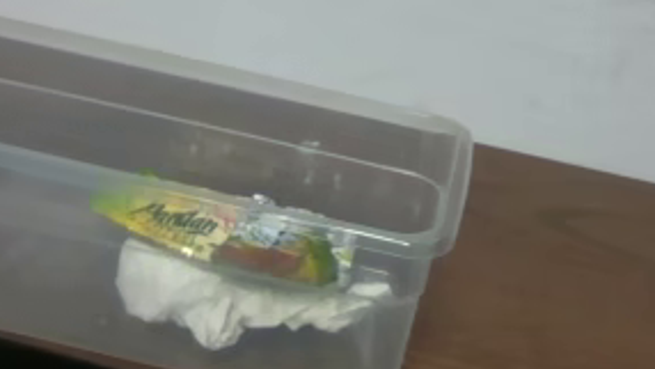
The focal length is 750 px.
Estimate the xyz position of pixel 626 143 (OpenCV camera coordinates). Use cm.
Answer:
(24.0, -3.4, 57.7)

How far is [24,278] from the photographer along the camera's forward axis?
329 millimetres

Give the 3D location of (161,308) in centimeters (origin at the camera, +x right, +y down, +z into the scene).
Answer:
(-6.8, 5.2, 31.7)

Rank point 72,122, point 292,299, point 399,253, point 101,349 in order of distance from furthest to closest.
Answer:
point 72,122
point 101,349
point 292,299
point 399,253

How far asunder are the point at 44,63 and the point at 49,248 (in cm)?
14.6

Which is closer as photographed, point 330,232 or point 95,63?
point 330,232

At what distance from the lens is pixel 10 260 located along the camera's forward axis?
1.066 feet

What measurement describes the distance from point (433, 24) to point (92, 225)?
348 millimetres

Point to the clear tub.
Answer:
(443, 182)

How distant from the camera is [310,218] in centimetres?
27.7

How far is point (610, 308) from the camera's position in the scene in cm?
41.8

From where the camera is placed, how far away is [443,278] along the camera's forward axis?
0.425 meters

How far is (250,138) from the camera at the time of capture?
414 millimetres

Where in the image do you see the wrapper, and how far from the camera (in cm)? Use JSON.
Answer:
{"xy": [234, 262], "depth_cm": 29.4}

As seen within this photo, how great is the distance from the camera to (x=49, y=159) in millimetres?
289

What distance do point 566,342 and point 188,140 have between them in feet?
0.766

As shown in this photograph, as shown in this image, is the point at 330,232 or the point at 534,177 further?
the point at 534,177

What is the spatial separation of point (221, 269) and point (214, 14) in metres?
0.354

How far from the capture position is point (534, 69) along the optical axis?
1.862 feet
